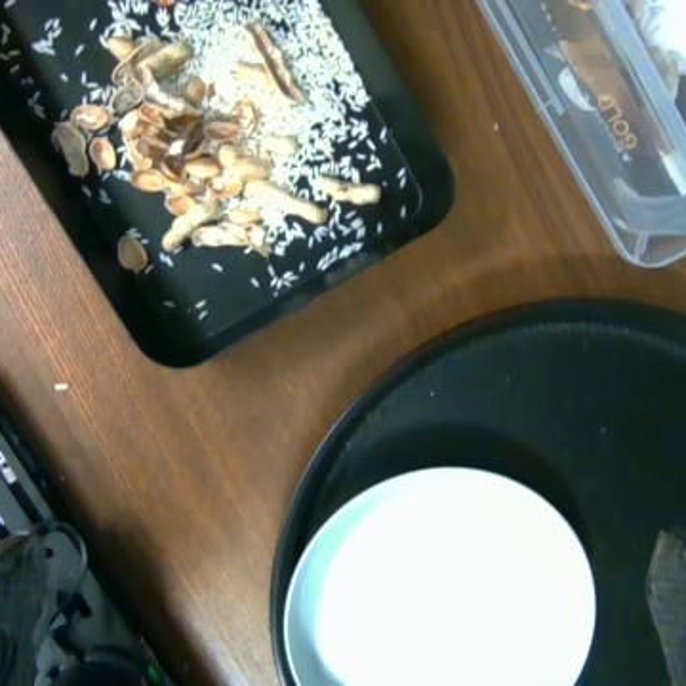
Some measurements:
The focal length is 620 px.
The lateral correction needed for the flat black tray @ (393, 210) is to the right.
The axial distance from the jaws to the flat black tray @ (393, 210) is 11 in.
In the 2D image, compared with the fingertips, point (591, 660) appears lower.
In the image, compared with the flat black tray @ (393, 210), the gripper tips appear lower.
